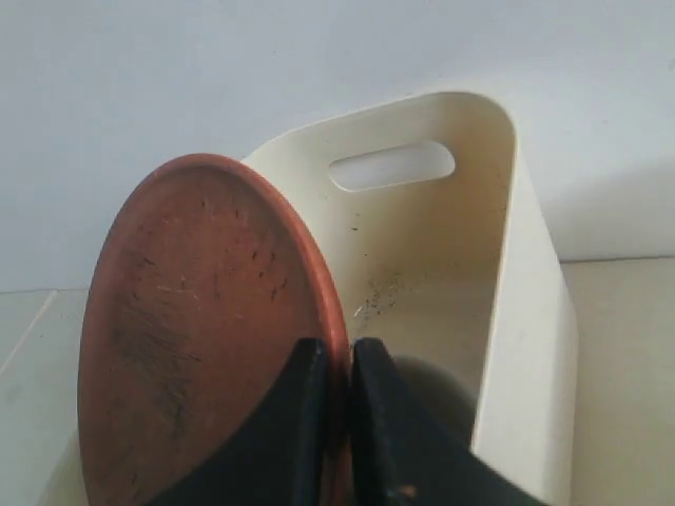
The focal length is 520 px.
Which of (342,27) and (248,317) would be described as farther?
(342,27)

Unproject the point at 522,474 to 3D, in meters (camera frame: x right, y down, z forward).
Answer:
(0.060, 0.078, 0.169)

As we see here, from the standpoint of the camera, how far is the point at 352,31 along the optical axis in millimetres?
227

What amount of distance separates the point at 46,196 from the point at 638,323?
44.6 centimetres

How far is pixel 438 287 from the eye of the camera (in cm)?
34.0

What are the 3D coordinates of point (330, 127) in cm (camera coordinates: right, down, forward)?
(-0.2, -5.5, 27.0)

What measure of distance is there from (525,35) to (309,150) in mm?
124

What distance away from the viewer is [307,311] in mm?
123

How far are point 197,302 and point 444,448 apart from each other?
0.319 ft

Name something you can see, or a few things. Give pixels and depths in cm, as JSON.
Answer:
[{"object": "plate", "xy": [200, 326], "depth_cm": 15.2}]

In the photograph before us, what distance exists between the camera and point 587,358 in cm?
26.8

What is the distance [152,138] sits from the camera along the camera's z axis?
335 mm

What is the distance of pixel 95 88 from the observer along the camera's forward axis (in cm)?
31.3

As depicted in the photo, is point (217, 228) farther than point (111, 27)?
No

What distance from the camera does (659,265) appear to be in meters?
0.279

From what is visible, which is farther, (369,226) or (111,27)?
(369,226)

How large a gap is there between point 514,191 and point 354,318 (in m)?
0.205

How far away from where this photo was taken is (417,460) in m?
0.071
